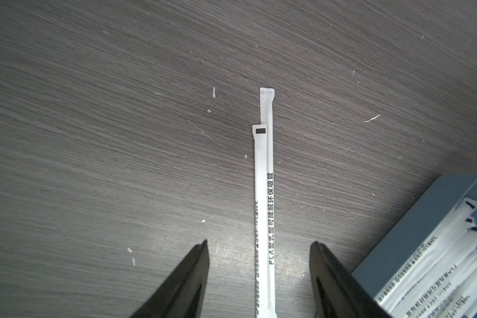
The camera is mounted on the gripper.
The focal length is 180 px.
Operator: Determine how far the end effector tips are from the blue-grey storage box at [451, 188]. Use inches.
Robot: 10
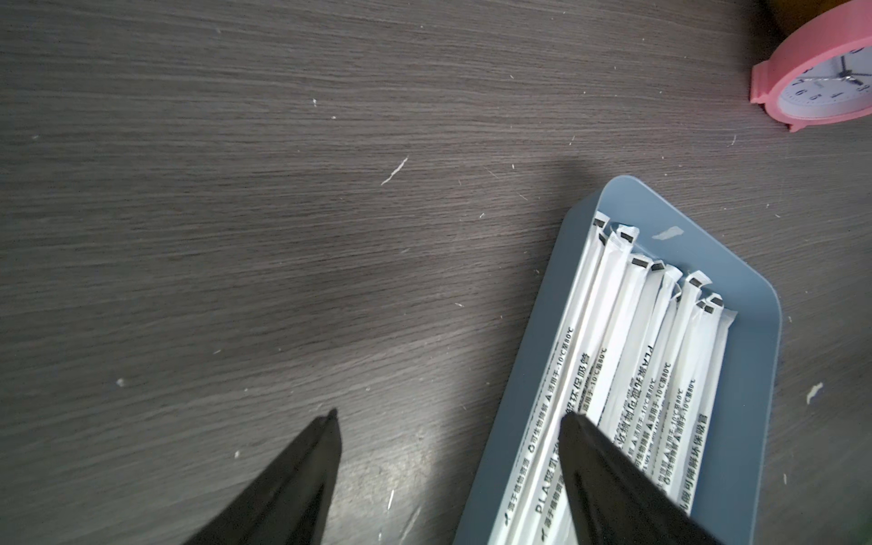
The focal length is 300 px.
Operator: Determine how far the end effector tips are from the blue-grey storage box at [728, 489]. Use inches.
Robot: 10
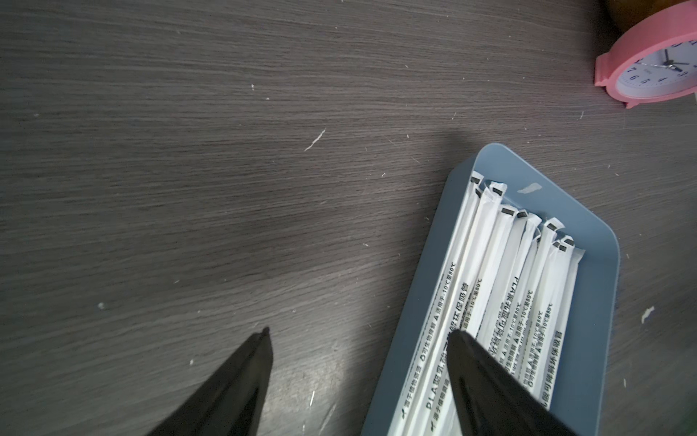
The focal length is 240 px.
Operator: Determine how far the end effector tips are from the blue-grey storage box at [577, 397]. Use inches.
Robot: 10
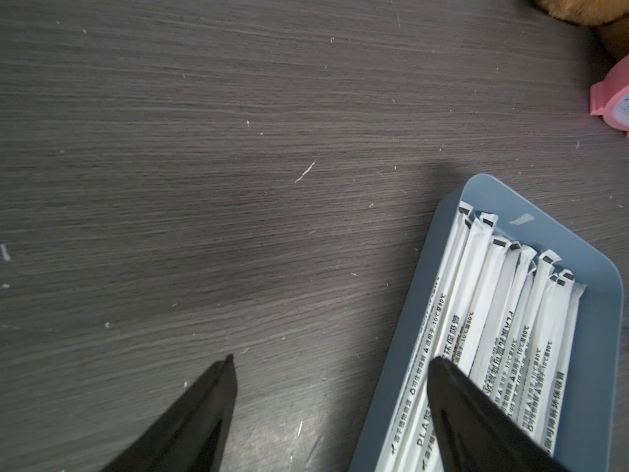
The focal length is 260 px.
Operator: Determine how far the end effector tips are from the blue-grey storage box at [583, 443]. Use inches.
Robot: 10
